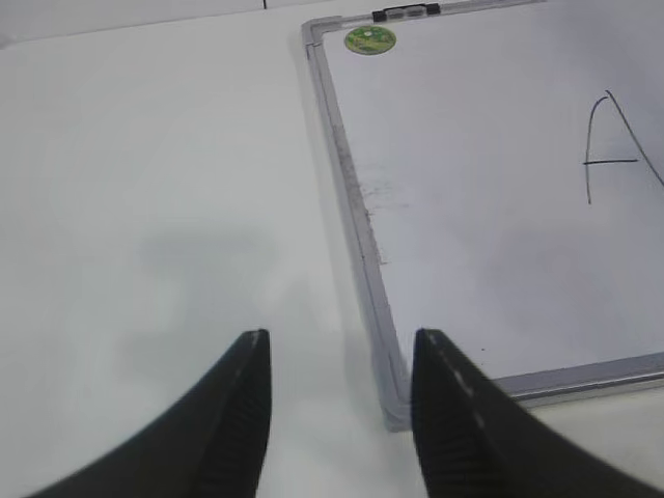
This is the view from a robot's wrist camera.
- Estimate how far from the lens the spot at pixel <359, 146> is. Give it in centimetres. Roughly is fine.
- Approximately 44 centimetres.
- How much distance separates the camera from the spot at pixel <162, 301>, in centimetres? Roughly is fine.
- I'd say 37 centimetres.
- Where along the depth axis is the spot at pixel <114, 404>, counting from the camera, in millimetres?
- Roughly 321 millimetres from the viewpoint.
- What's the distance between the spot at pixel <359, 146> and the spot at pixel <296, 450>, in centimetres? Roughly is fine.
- Looks like 25 centimetres.
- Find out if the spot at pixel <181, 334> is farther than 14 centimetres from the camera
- Yes.
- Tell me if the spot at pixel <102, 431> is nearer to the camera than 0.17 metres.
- No.
